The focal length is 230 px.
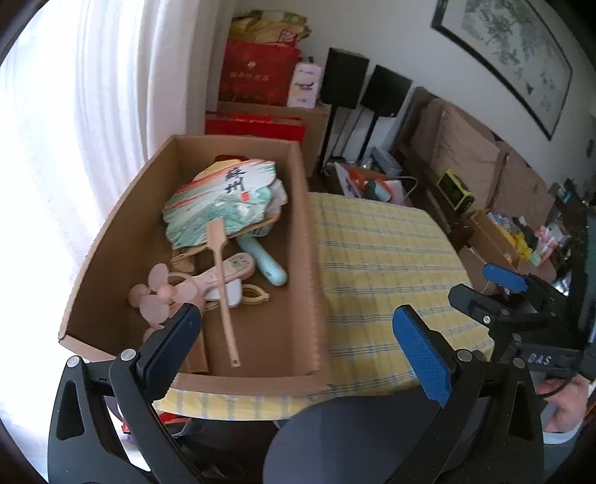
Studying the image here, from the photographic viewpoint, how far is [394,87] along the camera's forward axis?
767 millimetres

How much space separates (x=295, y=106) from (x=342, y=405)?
2.598 feet

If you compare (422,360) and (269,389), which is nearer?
(422,360)

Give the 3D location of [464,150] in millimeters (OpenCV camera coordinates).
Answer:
(824, -441, 843)

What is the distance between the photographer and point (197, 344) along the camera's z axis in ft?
0.749

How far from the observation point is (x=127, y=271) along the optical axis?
23.4cm

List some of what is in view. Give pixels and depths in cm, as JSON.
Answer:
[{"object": "beige clip", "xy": [255, 295], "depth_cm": 29.4}, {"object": "yellow checked cloth", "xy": [379, 253], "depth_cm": 40.2}, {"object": "painted paper fan", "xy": [223, 201], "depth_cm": 31.4}, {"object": "open cardboard box", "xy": [308, 238], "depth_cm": 23.1}, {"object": "long wooden stick", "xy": [223, 290], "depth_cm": 23.0}, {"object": "light blue handle", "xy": [264, 264], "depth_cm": 30.4}]

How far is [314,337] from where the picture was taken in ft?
0.537

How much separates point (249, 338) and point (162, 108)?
383 millimetres

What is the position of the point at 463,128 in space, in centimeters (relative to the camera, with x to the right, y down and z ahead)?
(82.4, -55.0, 81.1)

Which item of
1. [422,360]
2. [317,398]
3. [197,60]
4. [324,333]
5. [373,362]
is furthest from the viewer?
[197,60]

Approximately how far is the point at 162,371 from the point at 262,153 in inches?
15.57

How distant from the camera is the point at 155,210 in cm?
31.7

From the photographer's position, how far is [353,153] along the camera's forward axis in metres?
1.184

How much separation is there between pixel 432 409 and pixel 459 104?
4.913 feet

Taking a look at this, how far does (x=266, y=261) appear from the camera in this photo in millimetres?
306

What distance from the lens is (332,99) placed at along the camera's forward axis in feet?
2.433

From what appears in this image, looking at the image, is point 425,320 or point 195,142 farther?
point 195,142
